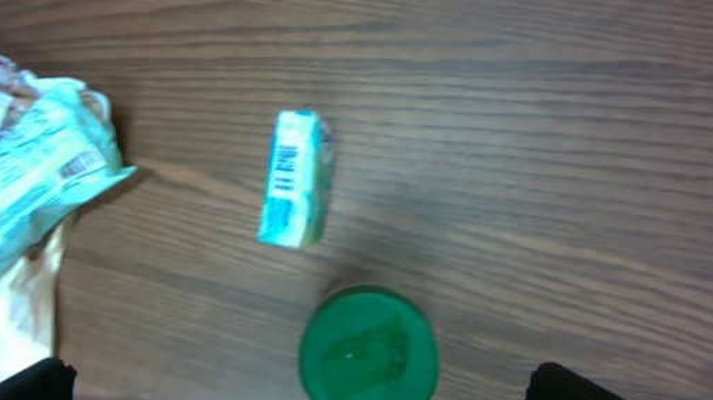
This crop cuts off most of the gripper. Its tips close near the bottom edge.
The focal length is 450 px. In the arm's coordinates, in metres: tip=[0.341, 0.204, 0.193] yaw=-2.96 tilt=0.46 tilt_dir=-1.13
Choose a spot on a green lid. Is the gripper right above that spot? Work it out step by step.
Green lid: at (367, 354)
Going straight down, the gripper lands at: (344, 296)
Offset right in the image ≈ 0.010 m
Offset up in the image ≈ -0.026 m
Image right, in the arm's axes = (cos(yaw), sin(yaw)) = (cos(-2.96), sin(-2.96)) = (-0.984, -0.181)
Image up, in the arm's axes = (-sin(yaw), cos(yaw)) = (0.181, -0.984)
Move = offset right × image right + offset up × image up = 0.010 × (-0.984, -0.181) + (-0.026) × (0.181, -0.984) = (-0.015, 0.024) m
Goal = tip + move = (0.341, 0.204) + (-0.015, 0.024) = (0.326, 0.228) m
Length of the move = √((-0.015)² + 0.024²) = 0.028 m
Lined up (within 0.02 m)? 0.028 ≥ 0.02, so no
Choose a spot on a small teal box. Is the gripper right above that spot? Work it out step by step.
Small teal box: at (303, 156)
Going straight down, the gripper lands at: (344, 296)
Offset right in the image ≈ -0.025 m
Offset up in the image ≈ 0.070 m
Image right, in the arm's axes = (cos(yaw), sin(yaw)) = (cos(-2.96), sin(-2.96)) = (-0.984, -0.181)
Image up, in the arm's axes = (-sin(yaw), cos(yaw)) = (0.181, -0.984)
Move = offset right × image right + offset up × image up = -0.025 × (-0.984, -0.181) + 0.070 × (0.181, -0.984) = (0.037, -0.064) m
Goal = tip + move = (0.341, 0.204) + (0.037, -0.064) = (0.378, 0.140) m
Length of the move = √(0.037² + (-0.064)²) = 0.074 m
Lined up (within 0.02 m)? 0.074 ≥ 0.02, so no
